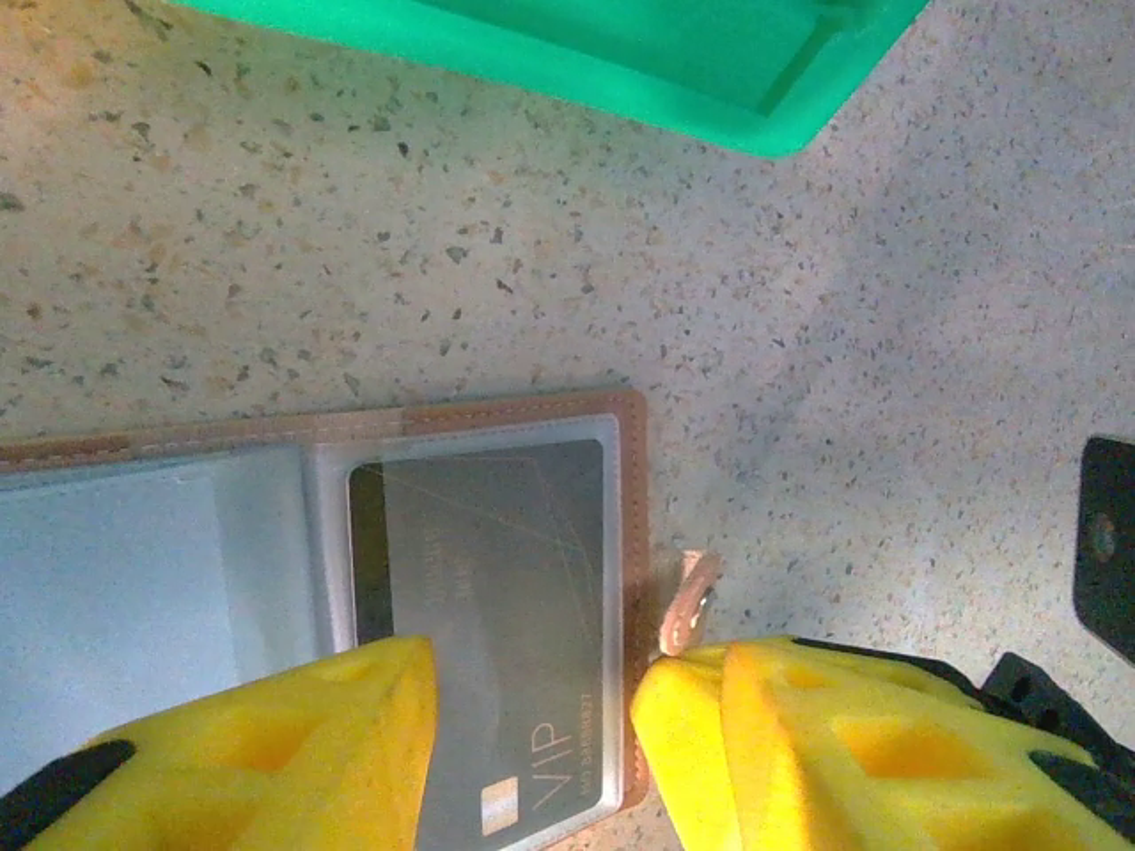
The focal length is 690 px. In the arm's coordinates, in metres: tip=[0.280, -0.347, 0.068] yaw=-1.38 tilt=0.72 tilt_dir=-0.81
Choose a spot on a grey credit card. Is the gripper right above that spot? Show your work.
Grey credit card: at (479, 548)
Where the gripper would land: (416, 572)
Error right in the picture ≈ 0.014 m
Error up in the picture ≈ 0.002 m
Picture right, in the arm's axes = (cos(yaw), sin(yaw)) = (cos(-1.38), sin(-1.38)) = (0.190, -0.982)
Picture up, in the arm's axes = (-sin(yaw), cos(yaw)) = (0.982, 0.190)
Move = error right × picture right + error up × picture up = 0.014 × (0.190, -0.982) + 0.002 × (0.982, 0.190) = (0.005, -0.013) m
Target = tip + move = (0.280, -0.347) + (0.005, -0.013) = (0.285, -0.360) m
Length of the move = √(0.005² + (-0.013)²) = 0.014 m
Lined up (within 0.02 m)? 0.014 < 0.02, so yes
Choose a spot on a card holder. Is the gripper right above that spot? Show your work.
Card holder: at (187, 562)
Where the gripper would land: (416, 572)
Error right in the picture ≈ -0.040 m
Error up in the picture ≈ 0.009 m
Picture right, in the arm's axes = (cos(yaw), sin(yaw)) = (cos(-1.38), sin(-1.38)) = (0.190, -0.982)
Picture up, in the arm's axes = (-sin(yaw), cos(yaw)) = (0.982, 0.190)
Move = error right × picture right + error up × picture up = -0.040 × (0.190, -0.982) + 0.009 × (0.982, 0.190) = (0.001, 0.041) m
Target = tip + move = (0.280, -0.347) + (0.001, 0.041) = (0.281, -0.306) m
Length of the move = √(0.001² + 0.041²) = 0.041 m
Lined up (within 0.02 m)? 0.041 ≥ 0.02, so no
